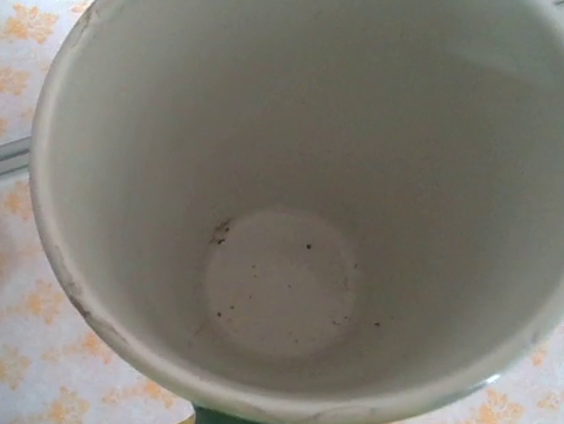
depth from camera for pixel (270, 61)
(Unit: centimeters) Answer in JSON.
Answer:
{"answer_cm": 11.2}
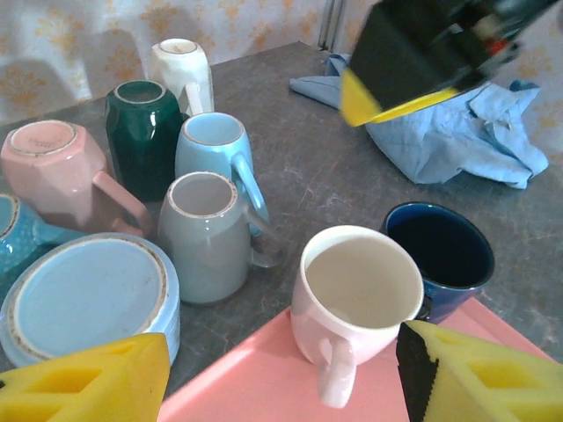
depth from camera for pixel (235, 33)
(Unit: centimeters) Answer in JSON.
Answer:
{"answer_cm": 64.4}
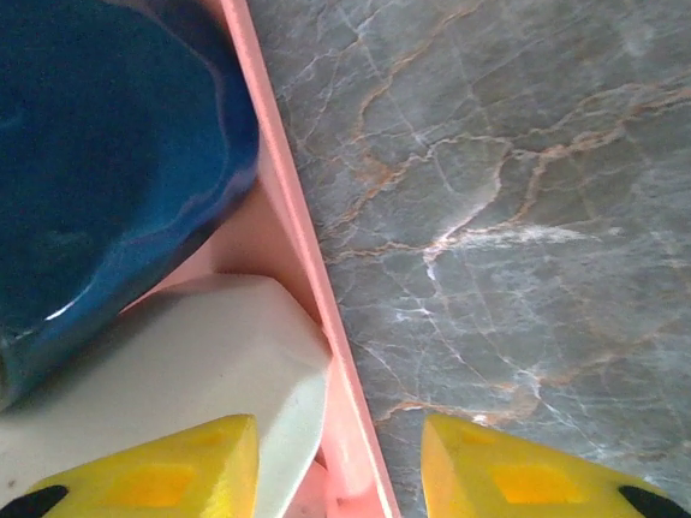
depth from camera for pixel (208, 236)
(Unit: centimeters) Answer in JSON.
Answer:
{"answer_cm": 13.0}
